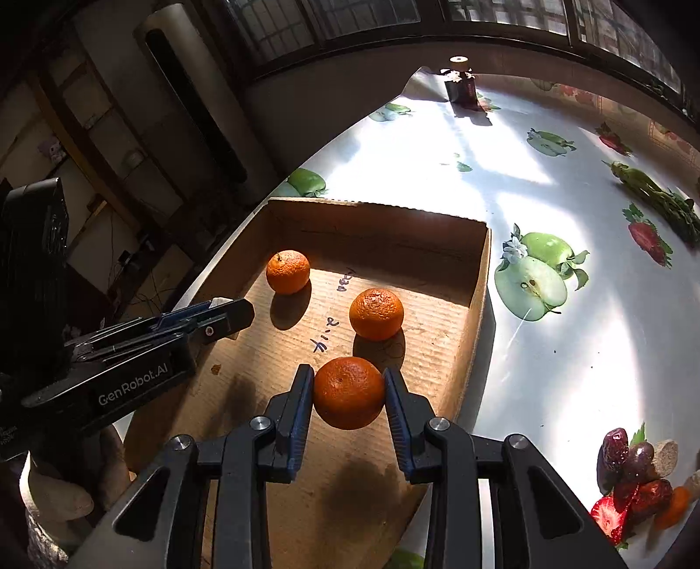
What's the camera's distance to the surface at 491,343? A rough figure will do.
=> 6in
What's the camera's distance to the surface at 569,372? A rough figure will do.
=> 5in
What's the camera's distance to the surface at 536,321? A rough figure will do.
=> 6in
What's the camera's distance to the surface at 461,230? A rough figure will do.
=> 7in
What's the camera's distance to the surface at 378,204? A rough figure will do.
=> 7in
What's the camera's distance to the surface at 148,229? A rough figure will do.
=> 55in
